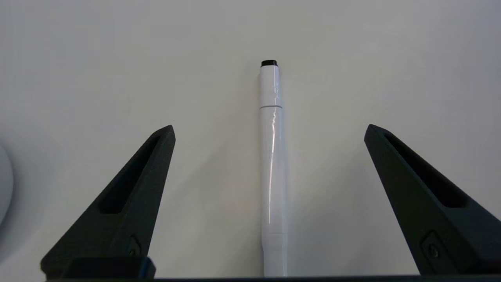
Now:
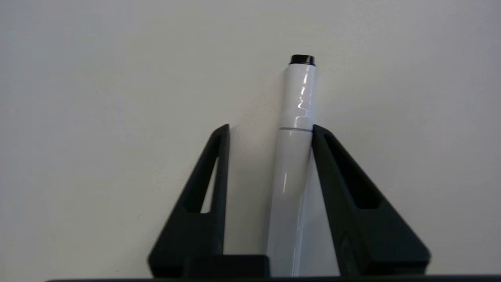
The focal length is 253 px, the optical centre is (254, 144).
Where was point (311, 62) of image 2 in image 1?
[276, 64]
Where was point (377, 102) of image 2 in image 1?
[327, 86]
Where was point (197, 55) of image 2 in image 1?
[197, 72]
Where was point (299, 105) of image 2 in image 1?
[270, 92]
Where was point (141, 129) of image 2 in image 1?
[160, 126]
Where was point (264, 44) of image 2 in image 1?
[242, 59]
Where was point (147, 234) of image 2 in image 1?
[169, 201]
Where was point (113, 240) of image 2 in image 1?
hidden
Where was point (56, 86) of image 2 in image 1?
[99, 105]
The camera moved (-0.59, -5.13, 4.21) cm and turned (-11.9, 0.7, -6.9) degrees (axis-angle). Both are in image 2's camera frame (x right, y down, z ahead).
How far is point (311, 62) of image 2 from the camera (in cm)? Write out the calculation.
Match in image 1: (276, 64)
Lens distortion: small
Without the rotation = (276, 64) rotated by (11.9, -0.7, 6.9) degrees = (288, 5)
Parallax in y = 5 - 62 = -57 px
Pixels from centre = 5 - 144 = -139 px
Depth = (focal length * move down - pixels from centre * move ahead) / parallax = (253 * (-5.13) - (-139) * 4.21) / (-57) = (-1297.89 - (-585.19)) / (-57) = -712.7 / (-57) = 12.5 cm
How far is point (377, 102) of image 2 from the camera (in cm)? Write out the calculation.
Match in image 1: (327, 86)
Lens distortion: small
Without the rotation = (327, 86) rotated by (11.9, -0.7, 6.9) degrees = (339, 38)
Parallax in y = 38 - 102 = -64 px
Pixels from centre = 38 - 144 = -106 px
Depth = (focal length * move down - pixels from centre * move ahead) / parallax = (253 * (-5.13) - (-106) * 4.21) / (-64) = (-1297.89 - (-446.26)) / (-64) = -851.63 / (-64) = 13.3 cm
